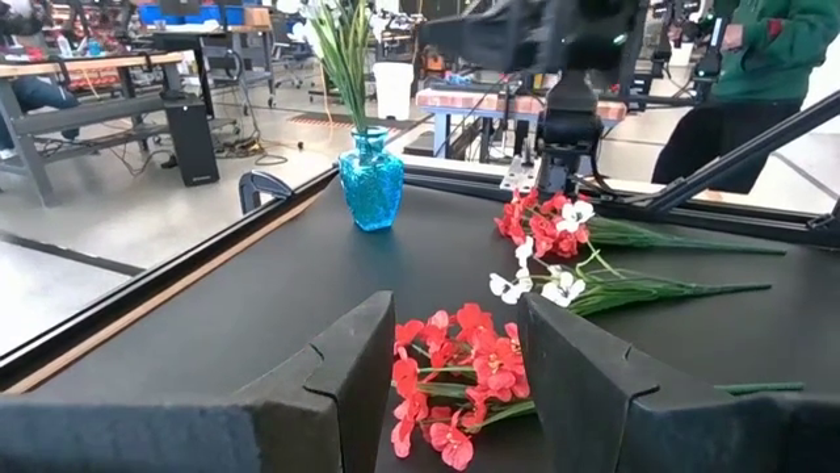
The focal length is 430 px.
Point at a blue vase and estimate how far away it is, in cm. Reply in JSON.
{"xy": [372, 171], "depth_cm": 51.8}
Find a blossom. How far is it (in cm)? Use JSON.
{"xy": [565, 288], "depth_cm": 37.2}
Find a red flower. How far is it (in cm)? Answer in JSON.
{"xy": [450, 442], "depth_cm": 25.7}
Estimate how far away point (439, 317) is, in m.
0.343
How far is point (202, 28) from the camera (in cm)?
378.8
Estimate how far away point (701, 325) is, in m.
0.397
